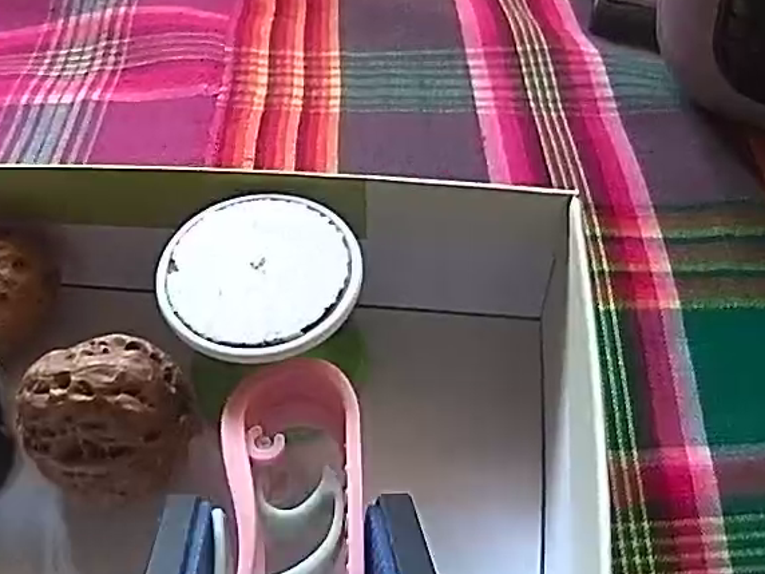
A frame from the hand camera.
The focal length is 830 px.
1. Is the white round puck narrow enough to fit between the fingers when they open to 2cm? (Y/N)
N.
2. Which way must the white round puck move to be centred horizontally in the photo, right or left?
Right.
